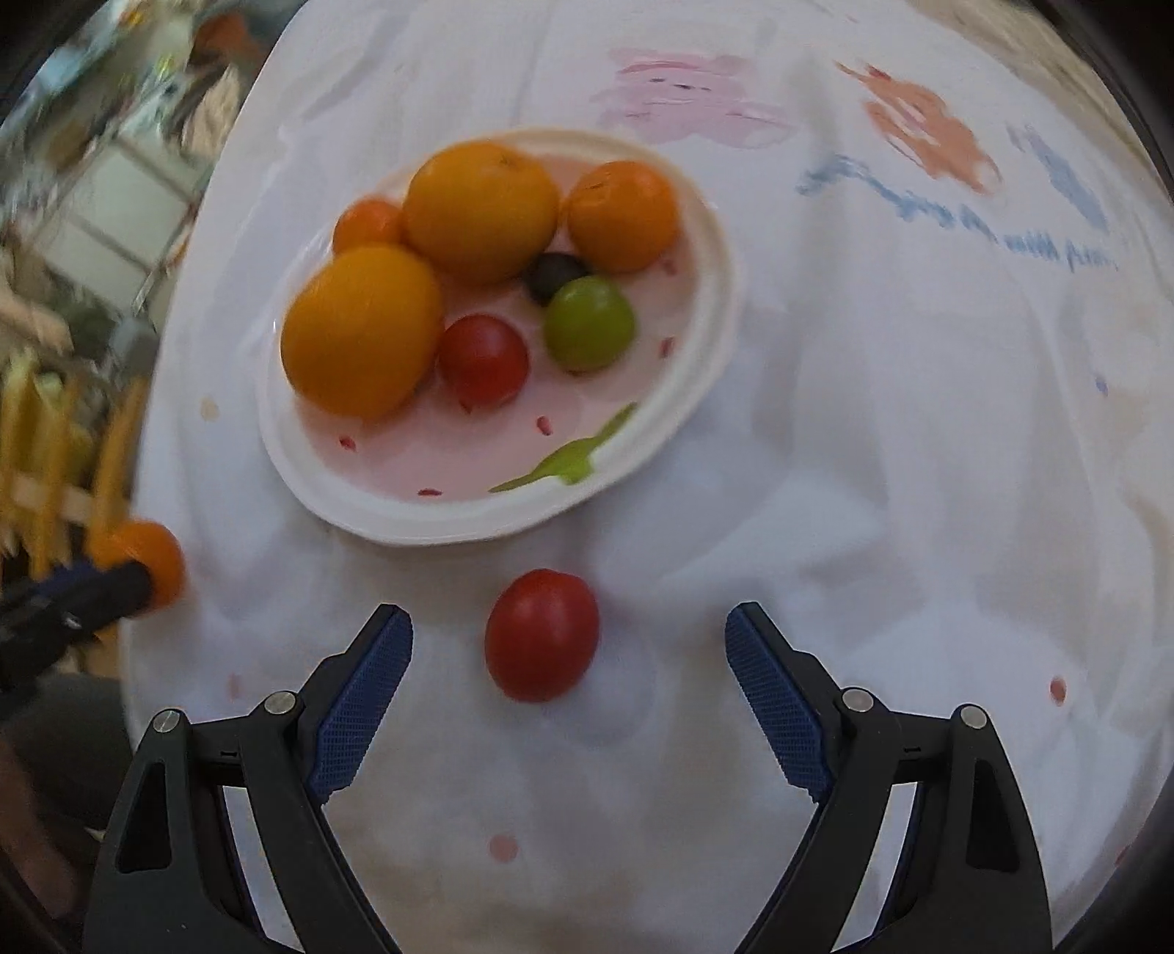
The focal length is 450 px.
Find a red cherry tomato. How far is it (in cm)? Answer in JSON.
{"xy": [544, 624], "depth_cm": 11.5}
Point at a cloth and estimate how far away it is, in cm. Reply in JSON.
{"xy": [927, 459], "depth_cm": 11.3}
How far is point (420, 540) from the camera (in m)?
0.124
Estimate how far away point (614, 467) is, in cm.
12.1
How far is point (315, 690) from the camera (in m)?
0.073
